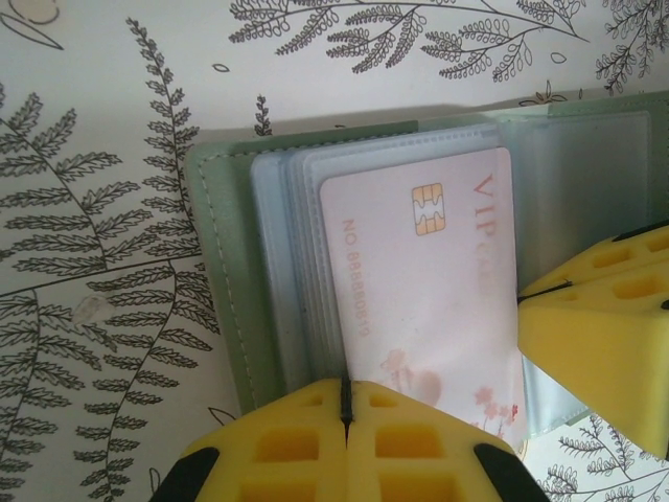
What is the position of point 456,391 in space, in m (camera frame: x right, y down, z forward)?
(0.031, 0.037, 0.106)

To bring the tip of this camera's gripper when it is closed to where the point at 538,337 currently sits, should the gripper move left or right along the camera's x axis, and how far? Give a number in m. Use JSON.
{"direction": "right", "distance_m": 0.051}

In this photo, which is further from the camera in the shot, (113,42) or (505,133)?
(505,133)

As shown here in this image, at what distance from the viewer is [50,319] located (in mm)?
80

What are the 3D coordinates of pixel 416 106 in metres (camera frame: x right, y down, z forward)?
(0.021, -0.038, 0.106)

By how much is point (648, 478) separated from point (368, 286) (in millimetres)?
169

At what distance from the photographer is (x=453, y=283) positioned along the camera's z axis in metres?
0.101

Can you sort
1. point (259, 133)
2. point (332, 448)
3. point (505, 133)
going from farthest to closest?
point (505, 133), point (259, 133), point (332, 448)

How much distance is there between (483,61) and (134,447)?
131 millimetres

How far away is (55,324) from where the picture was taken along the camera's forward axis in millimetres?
80

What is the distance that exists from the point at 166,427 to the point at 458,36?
0.122m

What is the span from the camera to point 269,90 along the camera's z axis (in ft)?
0.300

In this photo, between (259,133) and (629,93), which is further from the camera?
(629,93)

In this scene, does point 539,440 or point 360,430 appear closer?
point 360,430

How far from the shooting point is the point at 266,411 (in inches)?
2.96

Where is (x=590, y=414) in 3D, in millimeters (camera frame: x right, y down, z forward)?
(93, 60, 149)

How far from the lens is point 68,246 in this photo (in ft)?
0.261

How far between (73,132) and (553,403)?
0.146 m

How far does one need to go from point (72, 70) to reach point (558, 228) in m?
0.131

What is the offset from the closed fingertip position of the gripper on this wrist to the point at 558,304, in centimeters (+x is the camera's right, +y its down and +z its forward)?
(5.4, -2.1, 0.8)

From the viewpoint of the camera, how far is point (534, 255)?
0.397 feet

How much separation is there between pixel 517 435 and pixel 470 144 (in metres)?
0.086

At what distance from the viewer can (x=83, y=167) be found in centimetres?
7.9

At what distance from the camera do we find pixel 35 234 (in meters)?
0.077

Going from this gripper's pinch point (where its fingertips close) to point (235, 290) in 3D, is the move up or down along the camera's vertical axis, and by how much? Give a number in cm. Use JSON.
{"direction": "up", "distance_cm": 2.6}

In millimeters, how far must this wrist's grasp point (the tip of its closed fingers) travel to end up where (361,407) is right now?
18

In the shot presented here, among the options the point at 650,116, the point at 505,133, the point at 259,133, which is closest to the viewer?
the point at 259,133
